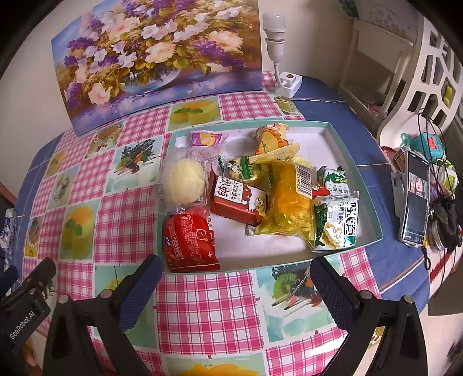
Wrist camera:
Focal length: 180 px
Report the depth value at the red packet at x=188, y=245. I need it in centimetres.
Roughly 18.1 centimetres.
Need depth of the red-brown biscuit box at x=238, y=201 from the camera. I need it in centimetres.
Its depth is about 19.4 centimetres.
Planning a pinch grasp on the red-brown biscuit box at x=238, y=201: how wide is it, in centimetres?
I'd say 4.4 centimetres.
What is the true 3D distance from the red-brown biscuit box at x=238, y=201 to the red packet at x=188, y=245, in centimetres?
Roughly 7.2 centimetres in a straight line.
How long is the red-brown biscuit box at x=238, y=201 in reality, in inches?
around 2.5 inches
